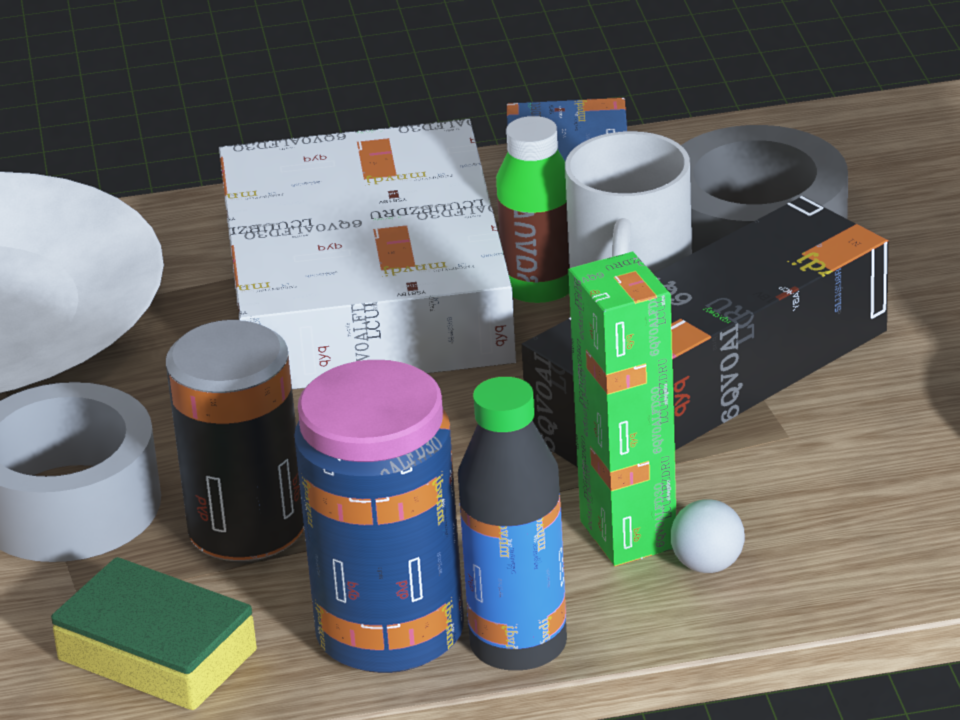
Input: Depth to point (x=520, y=686), please. Report lengths in meters. Answer in a sentence.
Output: It's 1.75 m away.
Input: How far away from the viewer does the bottle at (x=534, y=212) sit? Report lengths in meters. Tell me briefly.
Output: Looks like 2.00 m.
Input: Distance from point (x=367, y=231) to the ball at (x=707, y=536)? Report lengths in meters. Tell me briefly.
Output: Roughly 0.34 m.
